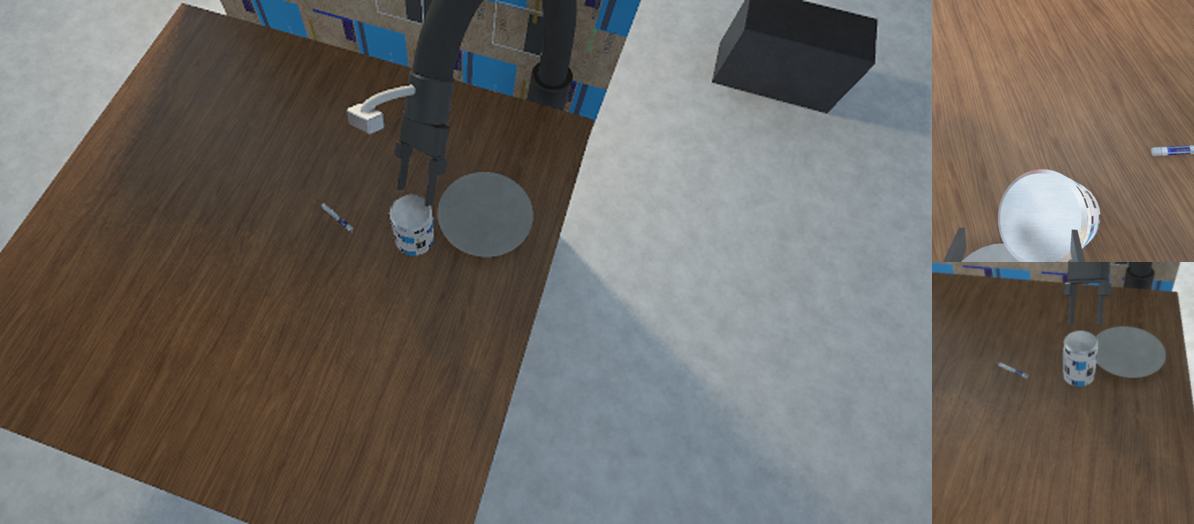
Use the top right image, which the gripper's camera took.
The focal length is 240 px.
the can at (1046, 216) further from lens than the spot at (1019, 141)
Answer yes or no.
No.
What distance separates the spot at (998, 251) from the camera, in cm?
27.9 cm.
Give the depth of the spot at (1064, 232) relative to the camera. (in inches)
7.0 in.
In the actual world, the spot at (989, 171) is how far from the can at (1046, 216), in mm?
169 mm.
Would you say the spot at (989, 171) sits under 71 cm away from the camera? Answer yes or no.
Yes.
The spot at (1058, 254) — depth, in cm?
17.4 cm.
